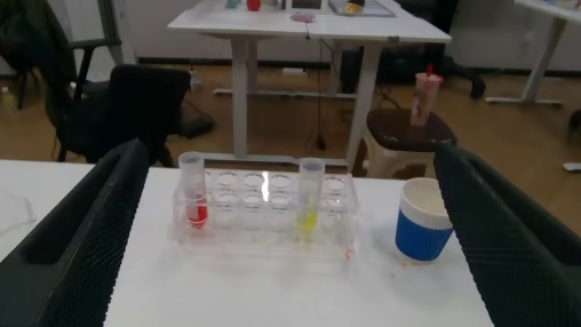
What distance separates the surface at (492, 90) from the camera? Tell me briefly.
Approximately 10.0 ft.
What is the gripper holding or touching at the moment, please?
Nothing
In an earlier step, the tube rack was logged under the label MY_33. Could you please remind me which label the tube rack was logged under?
MY_33
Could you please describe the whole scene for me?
A clear rack on a white table holds two tubes, one with red contents and one with yellow, and a white and blue paper cup stands to the right. Two dark gripper fingers come in from the sides of the view. Behind are another white table, black chairs and a stool with a pink cup on it.
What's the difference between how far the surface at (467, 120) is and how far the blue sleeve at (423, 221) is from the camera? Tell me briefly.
Roughly 6.9 ft farther from the camera.
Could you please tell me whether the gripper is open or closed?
The gripper is open.
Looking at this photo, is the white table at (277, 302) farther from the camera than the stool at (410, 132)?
no
